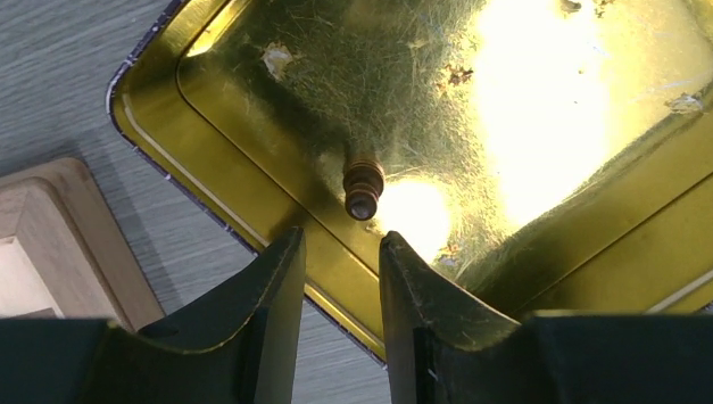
Measure how much further back the spot at (322, 7) is relative to the spot at (297, 230). (in inches) Round it. Number only.
1
How far does the spot at (13, 40) lie from the point of view of this shot? (in inches) Round it. Number only.
7
Could you tell me how far apart the spot at (685, 75) and the spot at (13, 40) really are? (in inches) Round it. Number only.
10
Report the depth value at the spot at (494, 92). (in inches) Round it. Number only.
7
Tell me the distance between the spot at (297, 230) and the spot at (55, 181). (in inches) Round it. Number only.
4
How far does the camera sit from the spot at (329, 13)? (in inches) Round it. Number only.
7
Say the depth of the spot at (685, 75). (in inches) Round it. Number only.
7
